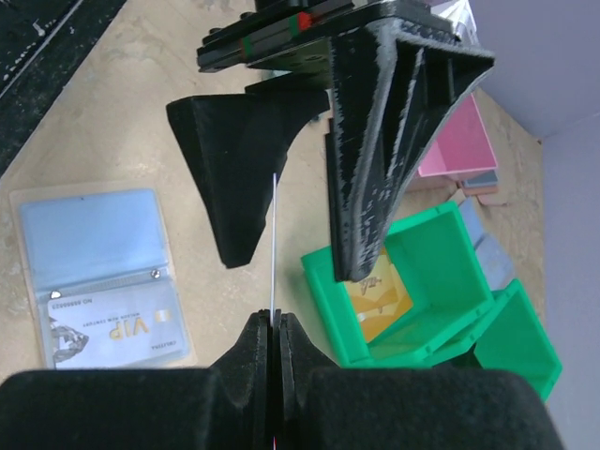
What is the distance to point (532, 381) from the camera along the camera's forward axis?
471 millimetres

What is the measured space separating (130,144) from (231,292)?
153 mm

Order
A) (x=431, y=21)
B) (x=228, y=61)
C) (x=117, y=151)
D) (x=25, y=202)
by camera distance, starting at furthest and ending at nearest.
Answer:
(x=117, y=151) > (x=25, y=202) > (x=228, y=61) > (x=431, y=21)

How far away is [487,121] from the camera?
710 millimetres

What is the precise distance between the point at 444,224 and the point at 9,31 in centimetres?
43.5

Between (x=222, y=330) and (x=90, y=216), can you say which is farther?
(x=222, y=330)

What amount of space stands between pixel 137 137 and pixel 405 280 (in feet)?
1.065

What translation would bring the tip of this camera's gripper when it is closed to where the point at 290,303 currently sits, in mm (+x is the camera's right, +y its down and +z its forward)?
(0, 37, 243)

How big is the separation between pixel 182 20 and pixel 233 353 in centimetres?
40.5

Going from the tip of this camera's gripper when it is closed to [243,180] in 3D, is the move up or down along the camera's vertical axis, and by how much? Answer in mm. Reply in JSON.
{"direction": "up", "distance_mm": 58}

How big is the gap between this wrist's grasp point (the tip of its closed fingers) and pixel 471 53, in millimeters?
129

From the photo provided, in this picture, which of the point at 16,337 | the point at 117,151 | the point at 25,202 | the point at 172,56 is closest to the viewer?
the point at 16,337

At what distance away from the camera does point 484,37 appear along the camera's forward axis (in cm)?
67.6

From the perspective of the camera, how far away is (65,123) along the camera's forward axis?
1.033 ft

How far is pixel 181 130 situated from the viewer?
0.596 feet

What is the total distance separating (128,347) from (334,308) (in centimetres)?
17.6

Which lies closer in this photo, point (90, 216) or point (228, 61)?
point (228, 61)

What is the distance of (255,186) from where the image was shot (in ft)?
0.637

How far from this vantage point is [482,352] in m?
0.518

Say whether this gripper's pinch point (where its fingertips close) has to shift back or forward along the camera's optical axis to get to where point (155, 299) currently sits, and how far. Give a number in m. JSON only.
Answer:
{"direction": "forward", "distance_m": 0.162}

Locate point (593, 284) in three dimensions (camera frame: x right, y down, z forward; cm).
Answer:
(43.5, 8.9, 61.8)

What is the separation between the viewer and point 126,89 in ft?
1.155

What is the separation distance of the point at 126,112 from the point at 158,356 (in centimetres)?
20.8

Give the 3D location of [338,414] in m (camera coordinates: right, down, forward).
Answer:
(0.003, 0.015, 0.031)

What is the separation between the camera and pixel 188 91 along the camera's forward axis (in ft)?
1.270

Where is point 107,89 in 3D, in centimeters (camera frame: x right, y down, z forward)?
(-16.7, -11.7, 34.2)

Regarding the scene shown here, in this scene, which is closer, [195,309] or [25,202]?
[25,202]
